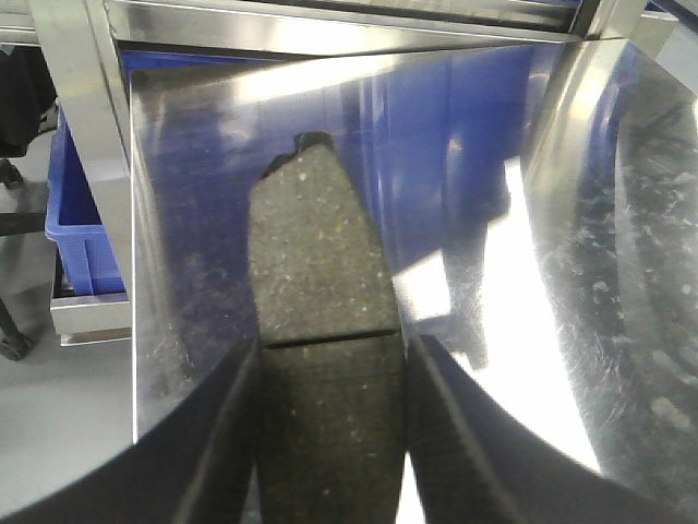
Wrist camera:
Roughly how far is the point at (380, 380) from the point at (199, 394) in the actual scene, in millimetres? ~39 mm
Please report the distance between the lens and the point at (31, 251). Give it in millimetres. ~1443 mm
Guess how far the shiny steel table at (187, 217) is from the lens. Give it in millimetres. ~415 mm
